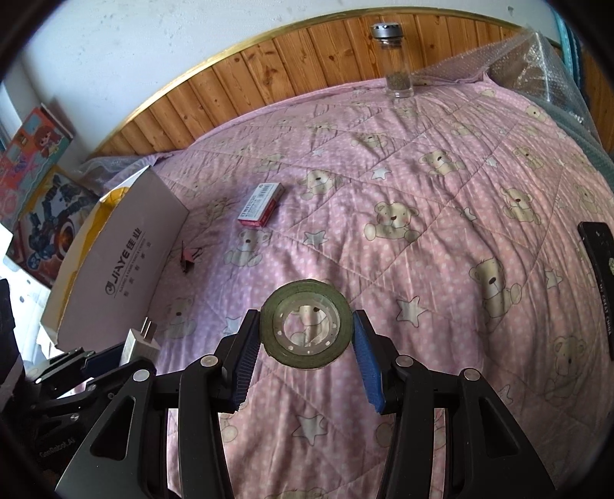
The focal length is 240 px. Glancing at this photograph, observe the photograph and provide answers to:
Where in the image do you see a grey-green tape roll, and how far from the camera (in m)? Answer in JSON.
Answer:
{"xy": [306, 328], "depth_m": 0.203}

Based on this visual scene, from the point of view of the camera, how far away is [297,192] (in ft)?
1.036

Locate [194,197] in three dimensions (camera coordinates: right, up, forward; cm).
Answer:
(-21.8, 11.4, 42.6)

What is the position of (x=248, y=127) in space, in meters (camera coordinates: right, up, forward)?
(-0.147, 0.339, 0.556)

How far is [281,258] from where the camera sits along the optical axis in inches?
10.06

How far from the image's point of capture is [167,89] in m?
0.501

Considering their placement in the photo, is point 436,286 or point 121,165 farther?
point 121,165

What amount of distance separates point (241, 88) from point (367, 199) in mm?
538

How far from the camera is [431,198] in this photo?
233 millimetres

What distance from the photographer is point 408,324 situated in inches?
6.80

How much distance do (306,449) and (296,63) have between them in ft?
2.379

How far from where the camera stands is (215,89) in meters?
0.522

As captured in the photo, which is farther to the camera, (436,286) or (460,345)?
(436,286)

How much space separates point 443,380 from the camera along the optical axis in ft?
0.215

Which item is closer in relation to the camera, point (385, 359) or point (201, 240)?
point (385, 359)

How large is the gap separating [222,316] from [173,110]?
70.0 cm

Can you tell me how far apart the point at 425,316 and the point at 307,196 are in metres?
0.206

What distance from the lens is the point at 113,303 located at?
23.1 centimetres
